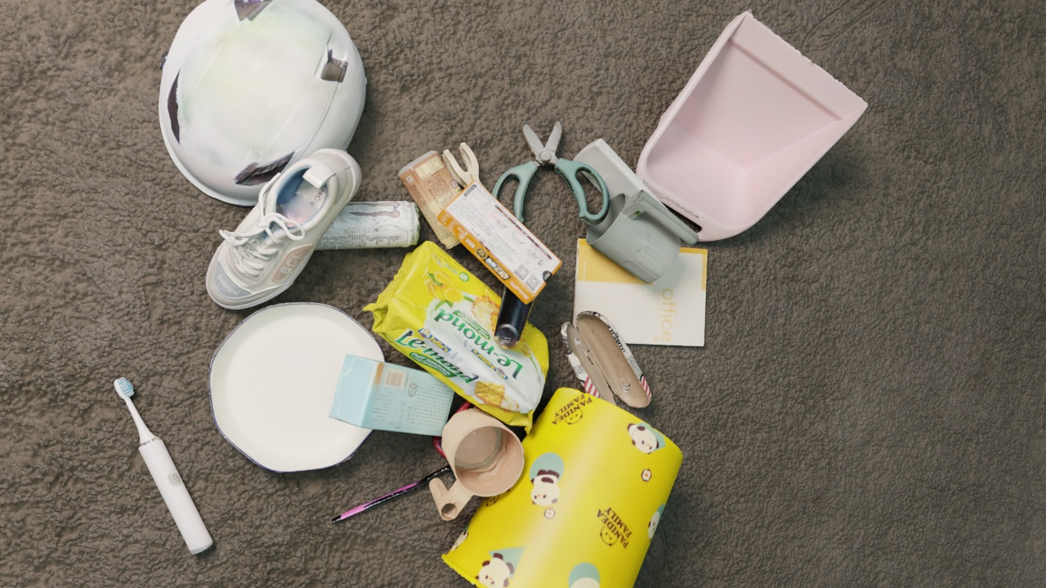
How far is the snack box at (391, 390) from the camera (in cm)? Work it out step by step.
Endpoints: (337, 386), (450, 412)
Actual size ≈ 13.8 cm
Size in the image = √((450 − 337)² + (412 − 386)²) = 116 px
Focal length ≈ 750 px
Distance from the camera = focal length × actual size ÷ size in the image = 750 × 13.8 ÷ 116 = 89.2 cm
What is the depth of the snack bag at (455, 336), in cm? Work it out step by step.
Endpoints: (393, 278), (541, 398)
Actual size ≈ 23.5 cm
Size in the image = √((541 − 393)² + (398 − 278)²) = 191 px
Distance from the camera = focal length × actual size ÷ size in the image = 750 × 23.5 ÷ 191 = 92.3 cm
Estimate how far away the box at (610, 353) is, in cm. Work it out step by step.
Endpoints: (578, 313), (637, 407)
Actual size ≈ 15.1 cm
Size in the image = √((637 − 578)² + (407 − 313)²) = 111 px
Distance from the camera = focal length × actual size ÷ size in the image = 750 × 15.1 ÷ 111 = 102.0 cm
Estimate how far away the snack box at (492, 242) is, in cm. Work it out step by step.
Endpoints: (455, 199), (545, 286)
Actual size ≈ 15.4 cm
Size in the image = √((545 − 455)² + (286 − 199)²) = 125 px
Distance from the camera = focal length × actual size ÷ size in the image = 750 × 15.4 ÷ 125 = 92.4 cm
